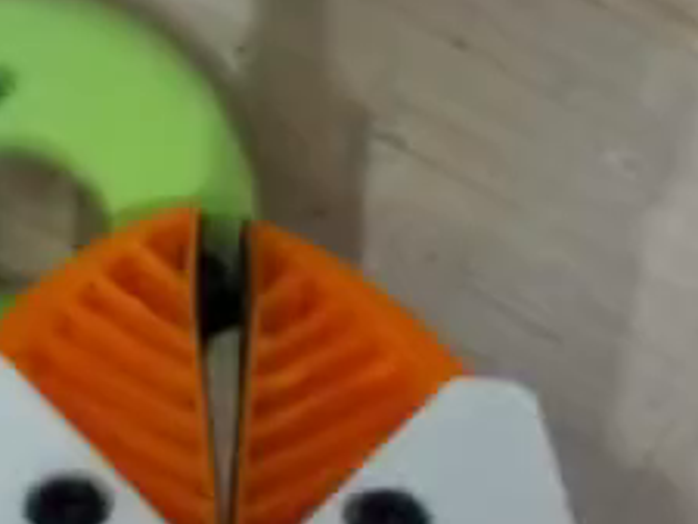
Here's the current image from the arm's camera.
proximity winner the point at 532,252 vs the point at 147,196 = the point at 147,196
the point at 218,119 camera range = 8 inches
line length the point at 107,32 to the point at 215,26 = 1 inch
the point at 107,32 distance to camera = 7 inches
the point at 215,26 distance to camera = 8 inches
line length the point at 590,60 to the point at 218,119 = 3 inches
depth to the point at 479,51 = 8 inches
